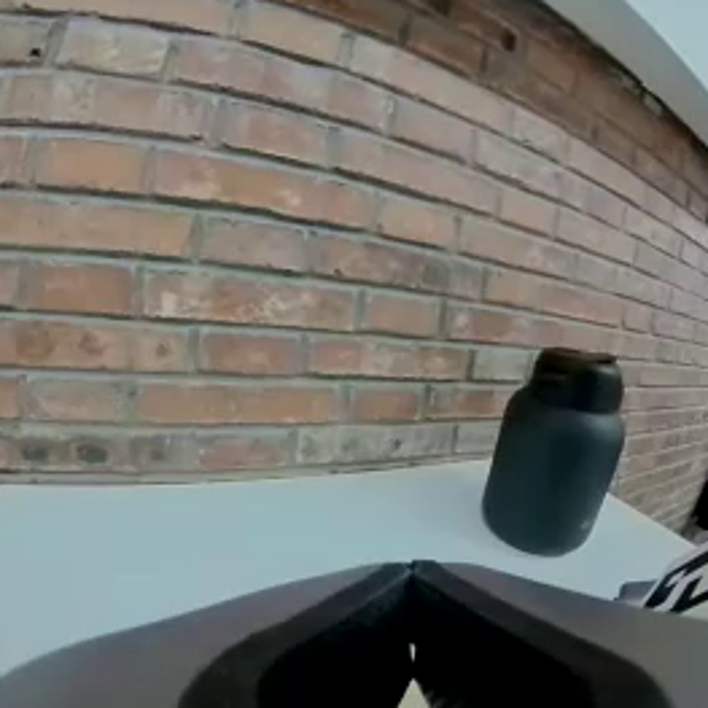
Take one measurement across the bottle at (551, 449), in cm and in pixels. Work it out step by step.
Physical size ≈ 12.8 cm
Edge pixels: (498, 436), (616, 466)
Size in the image = √((616 − 498)² + (466 − 436)²) = 122 px
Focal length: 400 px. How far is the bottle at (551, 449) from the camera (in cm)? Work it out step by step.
Depth = focal length × physical size / size in the image = 400 × 12.8 / 122 = 42.0 cm
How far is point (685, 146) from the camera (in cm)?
70.0
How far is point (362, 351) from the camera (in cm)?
48.8
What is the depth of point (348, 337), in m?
0.474
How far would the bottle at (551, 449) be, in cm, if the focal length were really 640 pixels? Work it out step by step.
Depth = focal length × physical size / size in the image = 640 × 12.8 / 122 = 67.1 cm
